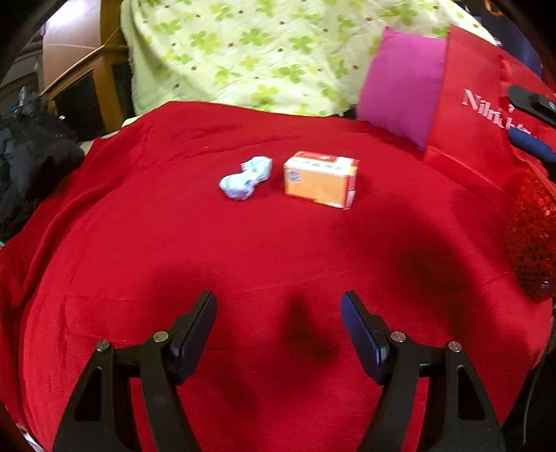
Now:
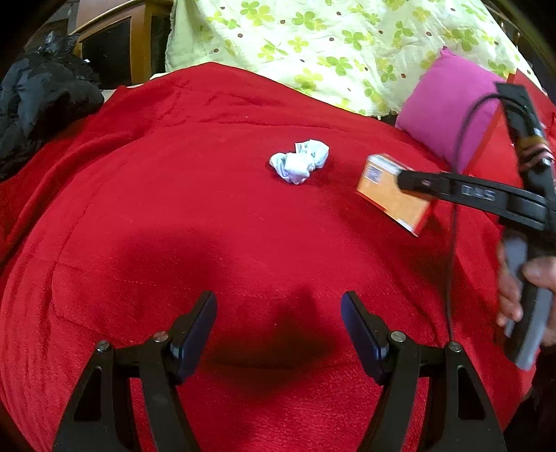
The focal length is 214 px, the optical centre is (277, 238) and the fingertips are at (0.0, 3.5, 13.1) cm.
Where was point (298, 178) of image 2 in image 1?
[243, 194]
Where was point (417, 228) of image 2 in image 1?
[346, 205]
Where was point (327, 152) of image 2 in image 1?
[270, 164]
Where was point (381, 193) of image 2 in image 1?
[306, 188]
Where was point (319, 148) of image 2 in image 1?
[260, 163]
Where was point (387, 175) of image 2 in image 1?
[304, 172]
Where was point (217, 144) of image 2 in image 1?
[180, 179]
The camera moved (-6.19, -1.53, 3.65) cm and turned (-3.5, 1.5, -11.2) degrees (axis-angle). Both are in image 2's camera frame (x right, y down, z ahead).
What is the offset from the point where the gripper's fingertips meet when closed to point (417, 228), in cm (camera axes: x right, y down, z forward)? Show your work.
Same point in image 1: (346, 205)
Lens distortion: too large to triangulate
Depth ≈ 18.8 cm
Right of the camera ≈ 14.6 cm
Down from the camera ≈ -1.0 cm
From the fingertips = (right, down, depth) - fingertips = (14.6, -1.0, 18.8) - (0.0, 3.5, 13.1) = (14.6, -4.5, 5.7) cm
Between the fingers? no
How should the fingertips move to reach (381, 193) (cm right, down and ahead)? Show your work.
Same point in image 1: (306, 188)
Lens distortion: too large to triangulate
Depth ≈ 20.8 cm
Right of the camera ≈ 11.2 cm
Down from the camera ≈ -4.9 cm
From the fingertips = (right, down, depth) - fingertips = (11.2, -4.9, 20.8) - (0.0, 3.5, 13.1) = (11.2, -8.4, 7.7) cm
Between the fingers? no
